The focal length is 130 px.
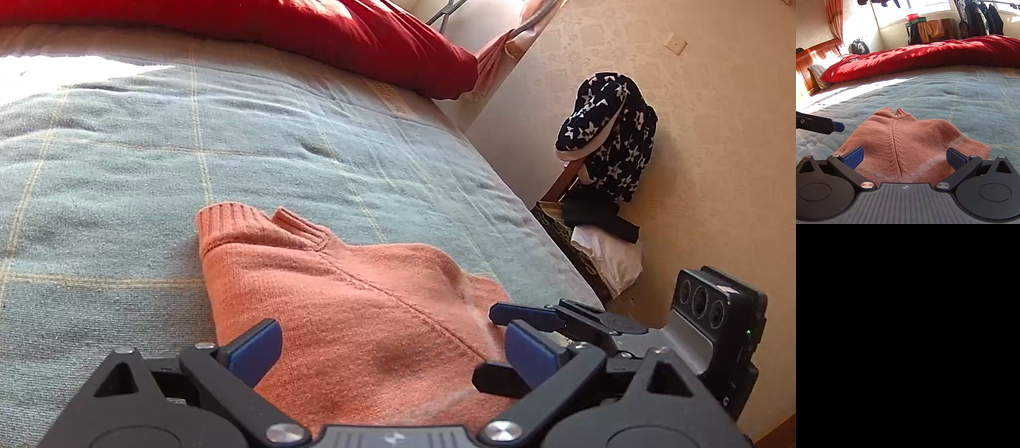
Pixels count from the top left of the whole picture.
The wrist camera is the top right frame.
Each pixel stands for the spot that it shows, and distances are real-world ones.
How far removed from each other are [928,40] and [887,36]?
48.71 inches

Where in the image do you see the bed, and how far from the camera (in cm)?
[979, 96], 32.8 cm

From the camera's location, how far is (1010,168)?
61 millimetres

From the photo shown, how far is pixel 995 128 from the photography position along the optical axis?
0.218m

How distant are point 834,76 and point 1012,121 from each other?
1.286 metres

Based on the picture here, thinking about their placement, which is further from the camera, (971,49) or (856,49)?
(856,49)

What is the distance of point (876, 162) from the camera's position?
0.523 ft

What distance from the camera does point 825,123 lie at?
124mm

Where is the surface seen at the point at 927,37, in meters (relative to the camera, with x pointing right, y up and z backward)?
(0.265, 1.036, -1.553)

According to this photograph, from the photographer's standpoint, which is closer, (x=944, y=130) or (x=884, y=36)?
(x=944, y=130)

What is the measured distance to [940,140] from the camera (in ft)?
0.569

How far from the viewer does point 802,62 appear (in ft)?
3.358

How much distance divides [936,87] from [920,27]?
1551mm

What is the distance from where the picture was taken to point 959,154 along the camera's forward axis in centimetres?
10.4

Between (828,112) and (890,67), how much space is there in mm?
430

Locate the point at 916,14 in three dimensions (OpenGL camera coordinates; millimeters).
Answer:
(132, 1394, -1448)

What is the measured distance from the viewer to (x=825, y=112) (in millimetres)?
528

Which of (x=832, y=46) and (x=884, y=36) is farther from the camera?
(x=884, y=36)
